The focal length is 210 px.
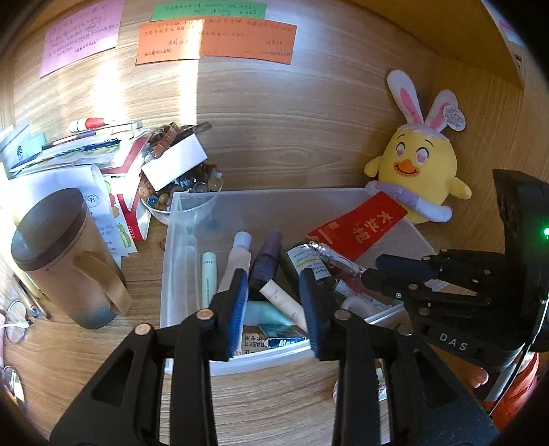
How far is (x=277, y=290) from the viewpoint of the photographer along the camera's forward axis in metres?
0.171

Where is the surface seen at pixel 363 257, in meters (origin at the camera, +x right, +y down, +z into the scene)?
(0.106, 0.042, 0.233)

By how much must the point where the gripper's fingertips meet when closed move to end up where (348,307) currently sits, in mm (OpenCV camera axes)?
(68, 44, 45)

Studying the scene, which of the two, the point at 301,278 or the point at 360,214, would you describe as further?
the point at 360,214

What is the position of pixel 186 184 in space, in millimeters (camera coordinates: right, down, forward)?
(-105, -44, 234)

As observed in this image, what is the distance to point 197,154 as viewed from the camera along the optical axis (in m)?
0.213

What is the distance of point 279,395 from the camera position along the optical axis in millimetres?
131

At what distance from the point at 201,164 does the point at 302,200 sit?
0.144 metres

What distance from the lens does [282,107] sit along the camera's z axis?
27.4cm

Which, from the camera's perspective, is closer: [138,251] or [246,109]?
[138,251]

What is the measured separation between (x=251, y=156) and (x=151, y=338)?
11.36 inches

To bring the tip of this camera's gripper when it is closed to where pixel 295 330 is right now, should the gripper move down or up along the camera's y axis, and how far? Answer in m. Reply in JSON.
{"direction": "down", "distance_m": 0.060}

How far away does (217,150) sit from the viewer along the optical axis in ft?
0.945

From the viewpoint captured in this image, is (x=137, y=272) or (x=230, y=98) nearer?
(x=137, y=272)

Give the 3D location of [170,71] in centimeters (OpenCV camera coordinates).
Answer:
(-13.2, -19.0, 19.2)

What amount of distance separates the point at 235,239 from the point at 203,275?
56 millimetres

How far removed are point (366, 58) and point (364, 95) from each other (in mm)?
70

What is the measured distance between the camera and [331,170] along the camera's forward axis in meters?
0.375

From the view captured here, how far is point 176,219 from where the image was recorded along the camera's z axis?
17.4 cm

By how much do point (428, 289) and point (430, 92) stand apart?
0.436 meters

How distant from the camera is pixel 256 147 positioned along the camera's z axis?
1.000ft

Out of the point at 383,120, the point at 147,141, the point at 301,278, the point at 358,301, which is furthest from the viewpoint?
the point at 383,120

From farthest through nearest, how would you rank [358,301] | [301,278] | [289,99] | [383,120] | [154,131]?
1. [383,120]
2. [289,99]
3. [154,131]
4. [358,301]
5. [301,278]

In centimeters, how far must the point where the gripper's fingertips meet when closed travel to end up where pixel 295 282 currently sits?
6.4

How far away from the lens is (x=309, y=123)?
30.2 cm

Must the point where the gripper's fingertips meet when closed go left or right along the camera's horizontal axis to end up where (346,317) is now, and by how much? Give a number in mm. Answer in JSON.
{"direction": "right", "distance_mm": 29}

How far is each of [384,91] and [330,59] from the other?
0.409ft
